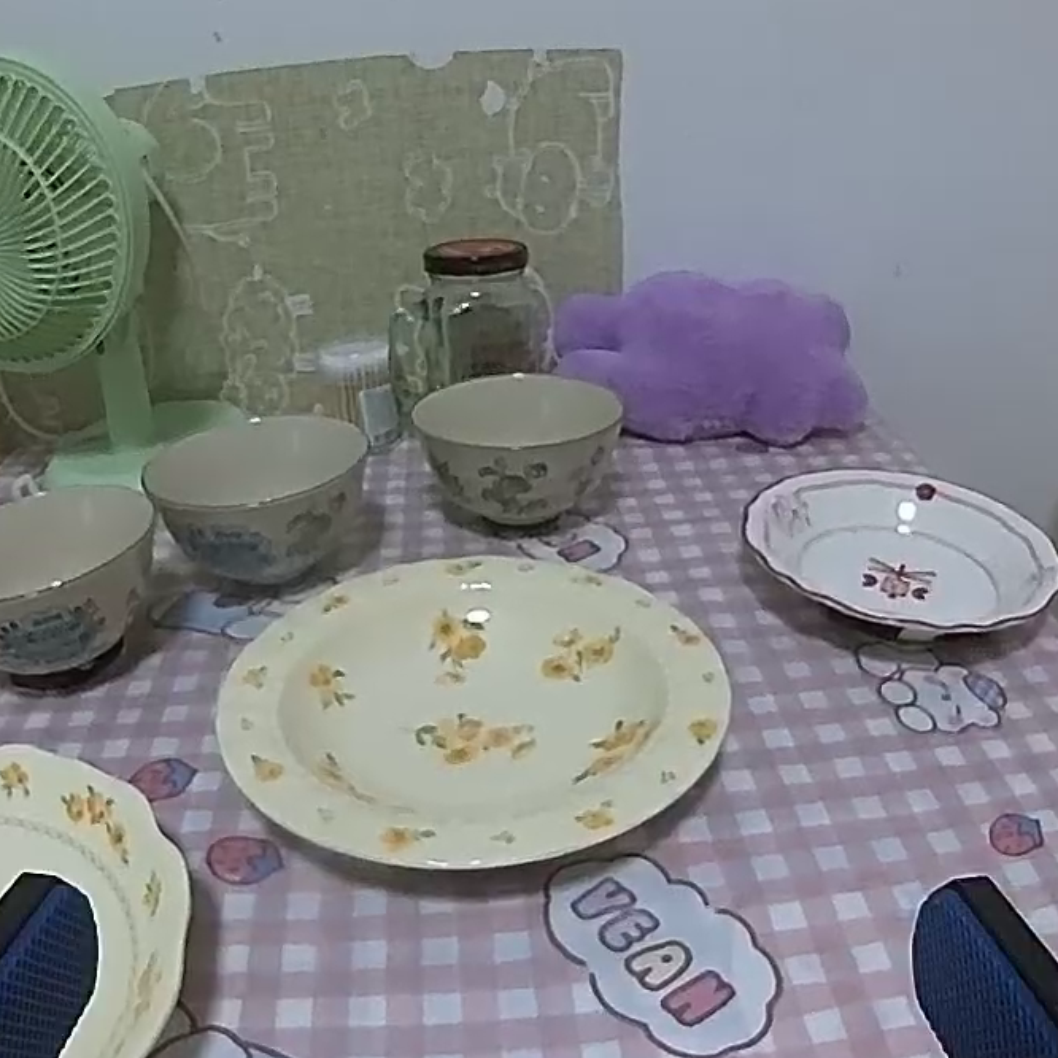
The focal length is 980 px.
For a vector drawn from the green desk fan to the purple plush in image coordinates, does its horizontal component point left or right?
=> right
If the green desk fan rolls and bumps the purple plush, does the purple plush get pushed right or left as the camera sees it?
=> right
